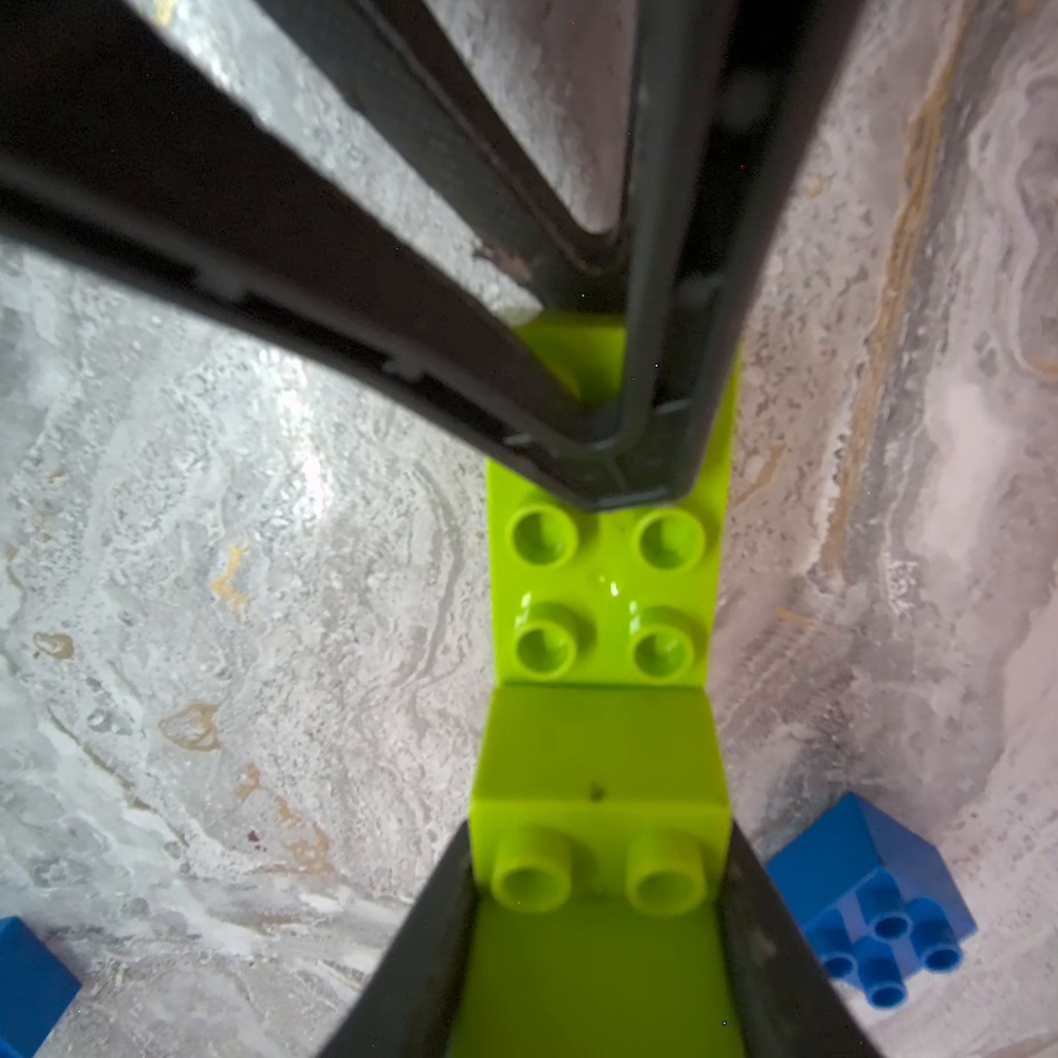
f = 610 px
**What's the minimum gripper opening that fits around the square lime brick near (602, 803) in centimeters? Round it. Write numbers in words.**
Three centimetres

